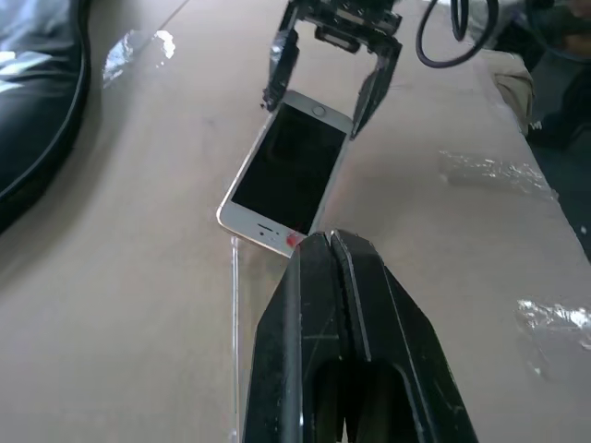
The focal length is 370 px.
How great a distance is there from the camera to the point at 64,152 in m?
0.232

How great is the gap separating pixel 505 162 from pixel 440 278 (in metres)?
0.154

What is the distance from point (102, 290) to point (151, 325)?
0.033 m

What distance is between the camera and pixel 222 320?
0.579ft

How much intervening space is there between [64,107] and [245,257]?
0.165m

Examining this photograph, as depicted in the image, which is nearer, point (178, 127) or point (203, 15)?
point (178, 127)

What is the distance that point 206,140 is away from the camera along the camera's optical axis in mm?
266

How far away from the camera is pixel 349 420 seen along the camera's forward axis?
0.206 feet

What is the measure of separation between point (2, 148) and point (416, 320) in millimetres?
237

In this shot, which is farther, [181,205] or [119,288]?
[181,205]

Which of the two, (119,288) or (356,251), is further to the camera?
(119,288)

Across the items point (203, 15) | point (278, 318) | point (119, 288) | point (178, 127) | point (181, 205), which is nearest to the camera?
point (278, 318)

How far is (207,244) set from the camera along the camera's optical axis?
0.670ft

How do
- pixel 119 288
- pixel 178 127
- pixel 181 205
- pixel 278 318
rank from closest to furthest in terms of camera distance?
pixel 278 318 → pixel 119 288 → pixel 181 205 → pixel 178 127

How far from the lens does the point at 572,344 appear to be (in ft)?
0.644

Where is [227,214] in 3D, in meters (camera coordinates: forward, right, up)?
(0.206, -0.039, 0.004)

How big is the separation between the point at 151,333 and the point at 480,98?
37.3 cm

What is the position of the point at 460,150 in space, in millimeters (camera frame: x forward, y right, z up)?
(306, 139, 60)

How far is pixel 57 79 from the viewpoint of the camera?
0.818 ft

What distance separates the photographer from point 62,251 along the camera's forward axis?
0.189 meters

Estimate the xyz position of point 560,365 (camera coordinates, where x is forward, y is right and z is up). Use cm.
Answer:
(18.7, 13.8, -7.5)

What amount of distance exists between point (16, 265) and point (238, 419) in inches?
5.32

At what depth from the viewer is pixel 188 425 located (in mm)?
144
